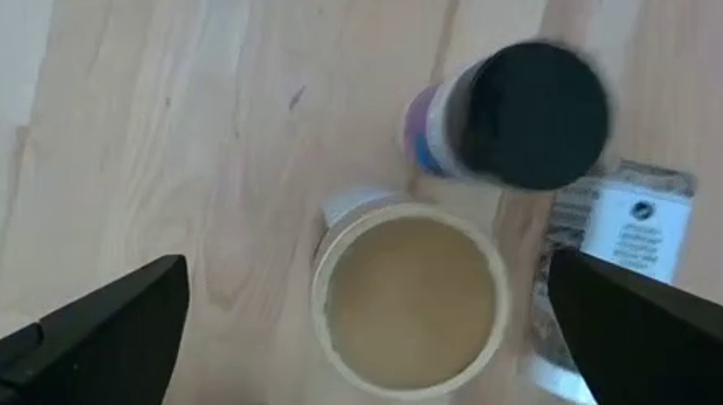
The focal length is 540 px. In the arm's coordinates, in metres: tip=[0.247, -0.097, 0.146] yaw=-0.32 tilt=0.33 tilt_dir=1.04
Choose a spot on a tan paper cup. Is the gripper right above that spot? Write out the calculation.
Tan paper cup: at (407, 286)
Where the gripper would land: (341, 240)
Gap right in the image ≈ 0.018 m
Gap up in the image ≈ -0.013 m
Image right, in the arm's axes = (cos(yaw), sin(yaw)) = (cos(-0.32), sin(-0.32)) = (0.949, -0.315)
Image up, in the arm's axes = (-sin(yaw), cos(yaw)) = (0.315, 0.949)
Move = gap right · image right + gap up · image up = 0.018 · (0.949, -0.315) + (-0.013) · (0.315, 0.949) = (0.013, -0.018) m
Goal = tip + move = (0.247, -0.097) + (0.013, -0.018) = (0.260, -0.115) m
Length of the move = √(0.013² + (-0.018)²) = 0.022 m
Lined up (within 0.02 m)? 0.022 ≥ 0.02, so no
